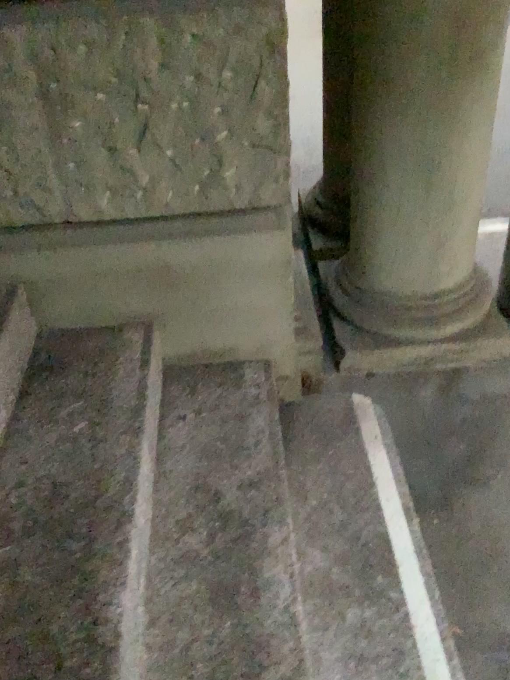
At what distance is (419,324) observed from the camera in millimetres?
2323

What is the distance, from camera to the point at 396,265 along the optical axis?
7.35ft

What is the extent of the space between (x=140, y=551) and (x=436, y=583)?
0.76 metres

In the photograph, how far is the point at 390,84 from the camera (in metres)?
1.92

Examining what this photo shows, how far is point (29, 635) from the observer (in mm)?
1165

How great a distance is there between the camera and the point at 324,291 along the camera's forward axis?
244 centimetres

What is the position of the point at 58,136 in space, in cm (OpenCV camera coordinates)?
(-43, -45, 153)

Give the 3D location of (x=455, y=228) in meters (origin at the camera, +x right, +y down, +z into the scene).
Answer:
(0.63, -0.35, 2.18)

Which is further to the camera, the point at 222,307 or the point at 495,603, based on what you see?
the point at 222,307

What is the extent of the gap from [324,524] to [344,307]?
2.96 ft

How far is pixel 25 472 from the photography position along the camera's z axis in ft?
4.76

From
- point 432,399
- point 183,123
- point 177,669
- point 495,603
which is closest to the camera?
point 177,669

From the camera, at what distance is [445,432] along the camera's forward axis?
209 cm

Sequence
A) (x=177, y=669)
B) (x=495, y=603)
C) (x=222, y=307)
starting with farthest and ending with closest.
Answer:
(x=222, y=307) → (x=495, y=603) → (x=177, y=669)

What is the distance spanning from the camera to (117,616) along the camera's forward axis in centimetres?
118

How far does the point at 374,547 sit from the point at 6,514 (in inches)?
32.5

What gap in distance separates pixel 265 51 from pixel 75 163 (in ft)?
1.60

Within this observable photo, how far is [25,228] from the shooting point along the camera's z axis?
169 cm

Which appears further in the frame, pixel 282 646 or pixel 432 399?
pixel 432 399

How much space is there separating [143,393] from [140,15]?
0.83 meters

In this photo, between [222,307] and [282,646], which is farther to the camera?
[222,307]

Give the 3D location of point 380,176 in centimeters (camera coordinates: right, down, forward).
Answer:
(38, -50, 212)

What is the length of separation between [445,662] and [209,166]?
46.6 inches
